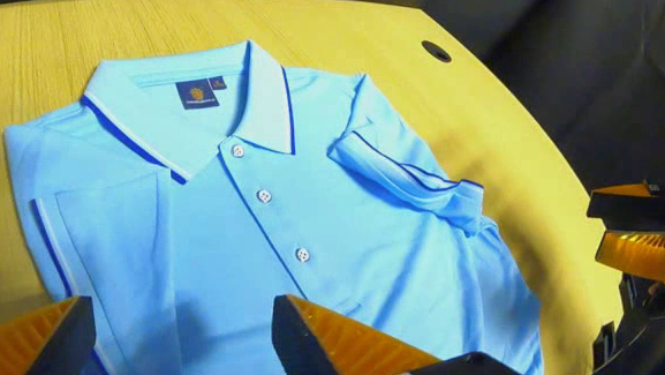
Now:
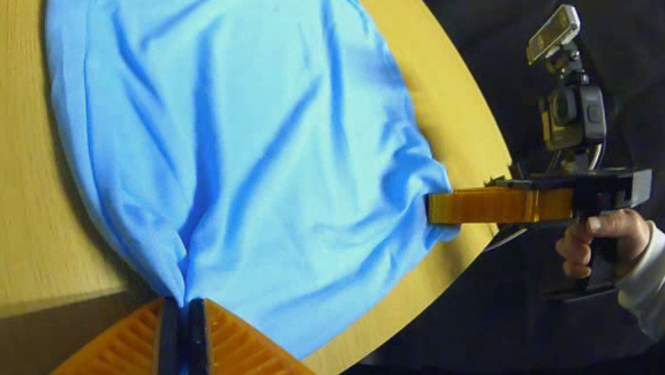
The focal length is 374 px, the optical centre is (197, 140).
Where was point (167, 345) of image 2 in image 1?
on the gripper
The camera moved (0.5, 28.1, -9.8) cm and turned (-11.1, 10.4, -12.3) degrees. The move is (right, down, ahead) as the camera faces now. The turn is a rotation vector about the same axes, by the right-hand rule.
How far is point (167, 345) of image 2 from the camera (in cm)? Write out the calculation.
In image 1: it moves with the camera, so can't triangulate
Depth ≈ 9.9 cm
